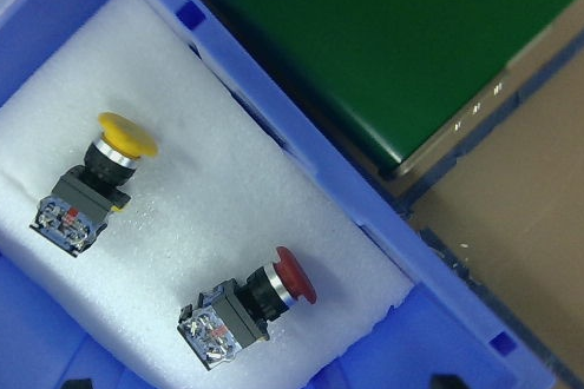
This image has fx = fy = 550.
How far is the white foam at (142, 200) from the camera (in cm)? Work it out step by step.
Real size ≈ 23.3 cm
Edge pixels: (28, 81), (310, 376)
Size in the image = √((310 - 28)² + (376 - 81)²) = 408 px
Distance from the camera = focal length × real size / size in the image = 550 × 23.3 / 408 = 31.4 cm
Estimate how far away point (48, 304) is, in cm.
32.6
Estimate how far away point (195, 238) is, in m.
0.307
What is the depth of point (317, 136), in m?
0.226
